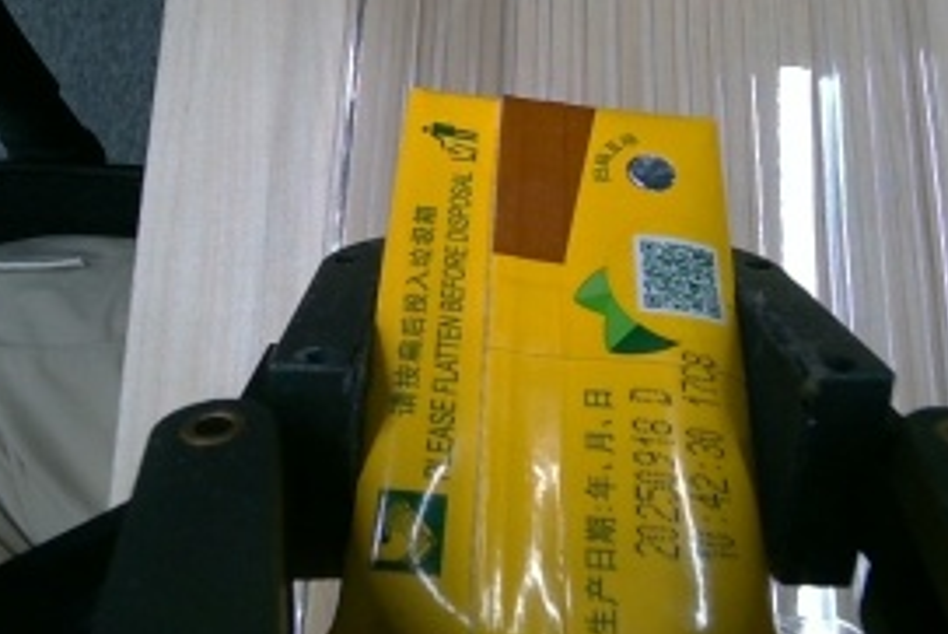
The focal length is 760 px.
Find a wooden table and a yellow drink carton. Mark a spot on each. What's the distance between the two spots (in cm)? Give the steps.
Wooden table: pixel (232, 47), depth ≈ 23.1 cm
Yellow drink carton: pixel (550, 401), depth ≈ 6.7 cm
Offset in the image plane ≈ 10.7 cm
Depth offset = 23.1 - 6.7 = 16.4 cm
Straight-line distance = √(offset in the image plane² + depth offset²) = √(10.7² + 16.4²) = 19.6 cm
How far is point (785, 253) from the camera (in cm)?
21.1
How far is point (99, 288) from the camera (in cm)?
31.2
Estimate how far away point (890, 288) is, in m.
0.208
